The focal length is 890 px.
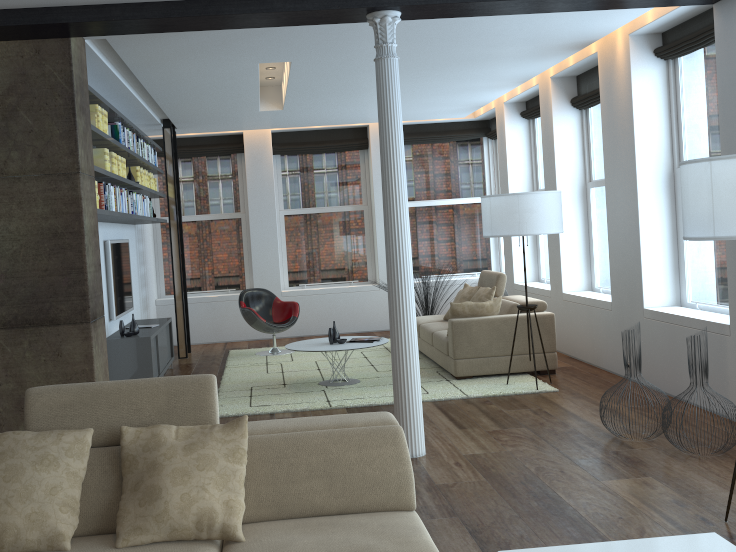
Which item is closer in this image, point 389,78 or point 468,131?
point 389,78

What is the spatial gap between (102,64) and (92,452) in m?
4.49

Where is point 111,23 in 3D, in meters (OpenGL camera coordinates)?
(-1.60, 1.58, -5.43)

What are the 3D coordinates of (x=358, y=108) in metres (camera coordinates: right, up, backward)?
(-0.12, 2.08, -10.96)

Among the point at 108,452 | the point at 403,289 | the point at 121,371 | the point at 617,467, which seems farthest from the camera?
the point at 121,371

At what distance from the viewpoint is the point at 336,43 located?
703cm

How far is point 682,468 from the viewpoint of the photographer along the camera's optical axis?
5297mm

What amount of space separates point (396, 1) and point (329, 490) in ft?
10.8

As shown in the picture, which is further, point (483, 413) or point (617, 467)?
point (483, 413)

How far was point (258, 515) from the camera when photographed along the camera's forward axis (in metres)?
3.48

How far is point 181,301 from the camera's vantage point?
11199mm

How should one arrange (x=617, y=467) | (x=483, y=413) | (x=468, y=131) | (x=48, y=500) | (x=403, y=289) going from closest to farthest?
(x=48, y=500), (x=617, y=467), (x=403, y=289), (x=483, y=413), (x=468, y=131)

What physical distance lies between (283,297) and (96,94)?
6.45 m

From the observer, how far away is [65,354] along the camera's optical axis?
5840 millimetres

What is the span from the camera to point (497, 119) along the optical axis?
11785 millimetres

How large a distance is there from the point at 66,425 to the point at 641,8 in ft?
16.9

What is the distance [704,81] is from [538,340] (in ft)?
9.10

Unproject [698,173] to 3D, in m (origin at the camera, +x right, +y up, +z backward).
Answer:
(1.48, 0.46, -4.07)

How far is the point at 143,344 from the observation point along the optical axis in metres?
8.44

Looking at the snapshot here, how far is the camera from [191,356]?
37.4ft

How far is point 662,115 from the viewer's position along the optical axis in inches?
302

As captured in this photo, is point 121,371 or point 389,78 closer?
point 389,78

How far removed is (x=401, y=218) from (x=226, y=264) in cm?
757
